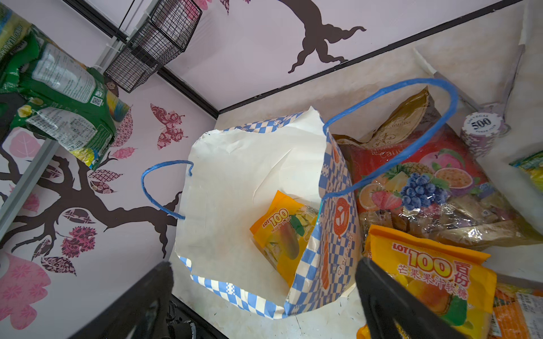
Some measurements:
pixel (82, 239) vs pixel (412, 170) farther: Pixel (82, 239).
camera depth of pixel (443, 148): 29.0 centimeters.
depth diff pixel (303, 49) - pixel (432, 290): 38.4 centimeters.
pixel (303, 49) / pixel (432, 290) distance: 60.8 centimeters.
